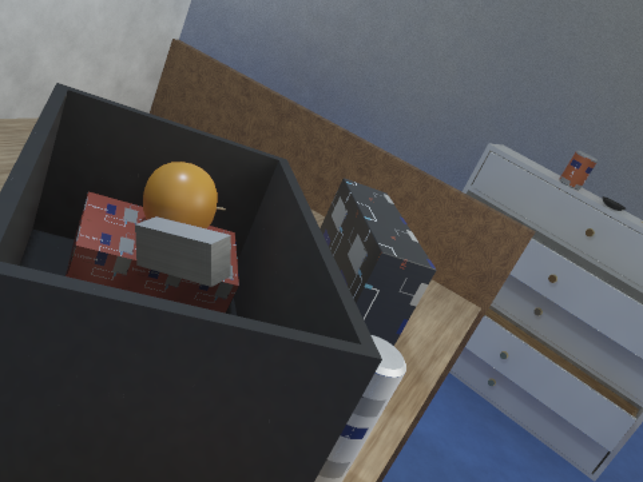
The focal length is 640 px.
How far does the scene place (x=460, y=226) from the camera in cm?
106.5

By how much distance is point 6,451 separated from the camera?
402 millimetres

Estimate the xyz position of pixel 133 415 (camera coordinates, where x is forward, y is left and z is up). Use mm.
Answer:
(410, 122, -113)

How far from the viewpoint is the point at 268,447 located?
17.70 inches

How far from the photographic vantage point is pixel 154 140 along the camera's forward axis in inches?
27.66

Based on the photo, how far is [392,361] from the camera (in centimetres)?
51.3

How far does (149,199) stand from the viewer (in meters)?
0.627

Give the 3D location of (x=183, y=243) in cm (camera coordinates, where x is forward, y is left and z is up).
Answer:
(57.5, 12.4, -0.2)

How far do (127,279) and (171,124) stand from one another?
181 millimetres

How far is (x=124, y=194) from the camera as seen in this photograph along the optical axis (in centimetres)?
72.3

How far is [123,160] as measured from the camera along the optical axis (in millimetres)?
705

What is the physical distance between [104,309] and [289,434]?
162mm

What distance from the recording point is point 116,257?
0.611 metres

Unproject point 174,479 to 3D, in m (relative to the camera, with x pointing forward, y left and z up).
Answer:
(0.445, 0.103, -0.168)
